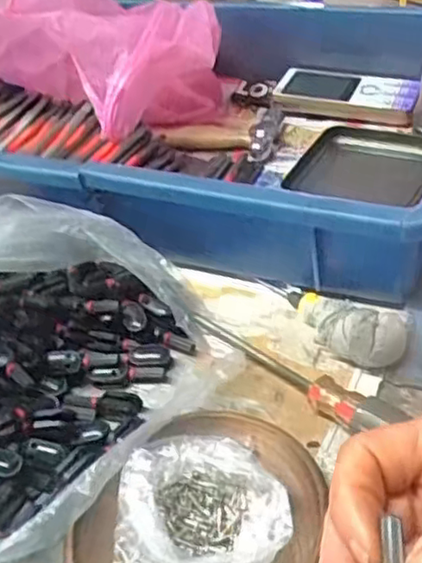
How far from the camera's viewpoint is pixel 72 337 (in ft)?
1.311

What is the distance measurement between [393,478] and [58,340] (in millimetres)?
240

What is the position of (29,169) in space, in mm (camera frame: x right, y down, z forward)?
(-111, -69, 434)

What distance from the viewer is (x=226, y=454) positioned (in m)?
0.309

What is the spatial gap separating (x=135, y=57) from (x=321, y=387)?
254 mm

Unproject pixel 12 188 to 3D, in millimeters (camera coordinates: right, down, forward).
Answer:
(-127, -60, 452)

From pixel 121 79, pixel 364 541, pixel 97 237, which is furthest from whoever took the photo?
pixel 121 79

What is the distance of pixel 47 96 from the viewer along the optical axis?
1.824 feet

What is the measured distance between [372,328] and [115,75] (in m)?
0.243

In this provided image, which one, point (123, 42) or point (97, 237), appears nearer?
point (97, 237)

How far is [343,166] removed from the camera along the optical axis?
0.519m

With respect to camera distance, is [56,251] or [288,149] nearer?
[56,251]

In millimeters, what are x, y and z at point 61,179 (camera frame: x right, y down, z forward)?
(-90, -62, 425)

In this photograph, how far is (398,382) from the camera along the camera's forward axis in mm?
355

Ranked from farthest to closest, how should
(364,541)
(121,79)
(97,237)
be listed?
1. (121,79)
2. (97,237)
3. (364,541)

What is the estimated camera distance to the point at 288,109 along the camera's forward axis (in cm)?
57.4

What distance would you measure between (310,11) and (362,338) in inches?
13.68

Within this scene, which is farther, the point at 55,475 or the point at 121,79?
the point at 121,79

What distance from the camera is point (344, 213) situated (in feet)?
1.143

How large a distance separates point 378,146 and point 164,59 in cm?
17.4

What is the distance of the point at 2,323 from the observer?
1.261 feet

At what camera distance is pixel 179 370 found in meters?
0.390

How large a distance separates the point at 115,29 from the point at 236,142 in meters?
0.128
